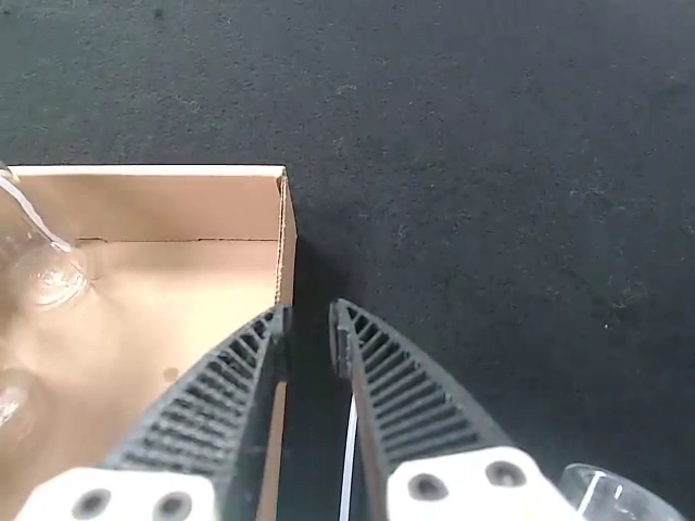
Input: Judging from the image, how far is point (478, 192) from point (525, 182) (mm)? No need to be exact. Answer in a sentence.
Output: That's roughly 25 millimeters.
Input: Determine whether point (482, 123) is positioned at a distance of less than 520 millimeters from the camera. Return a boolean.
Output: True
Input: How much further from the camera does point (312, 42) appear to be than point (525, 182) (mm)? No need to be exact. Tell me briefly.
Output: Around 71 millimeters deeper.
Input: Farther one, point (478, 192) or point (520, 474)? Tell me briefly.
Output: Point (478, 192), I'd say.
Input: Distance, point (520, 474) to point (482, 123) (mm)? No need to be exact. Tell me briefly.
Output: Somewhere around 235 millimeters.
